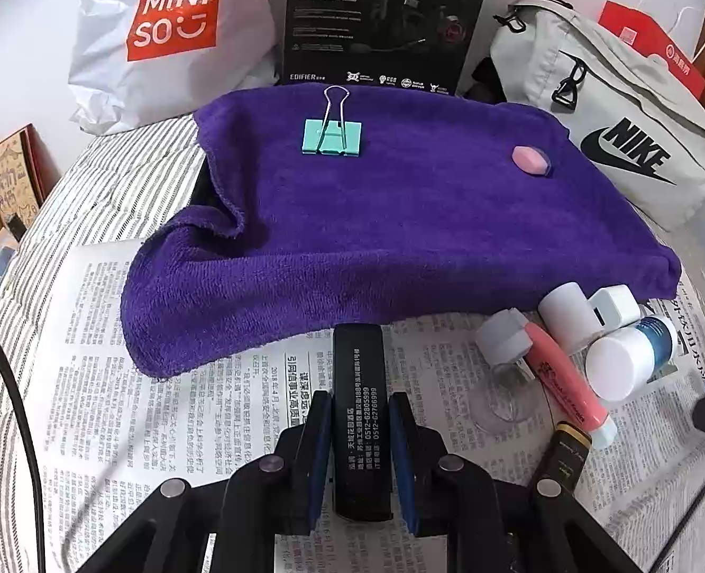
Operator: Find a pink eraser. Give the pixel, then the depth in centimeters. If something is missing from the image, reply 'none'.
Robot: (x=531, y=160), 24.4 cm
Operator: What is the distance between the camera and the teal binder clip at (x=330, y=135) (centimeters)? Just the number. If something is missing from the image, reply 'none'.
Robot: 22.0
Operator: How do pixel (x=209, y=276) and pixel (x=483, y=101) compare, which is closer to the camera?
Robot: pixel (x=209, y=276)
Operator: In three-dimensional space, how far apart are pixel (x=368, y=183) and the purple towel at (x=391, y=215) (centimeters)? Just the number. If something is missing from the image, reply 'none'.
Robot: 3.4
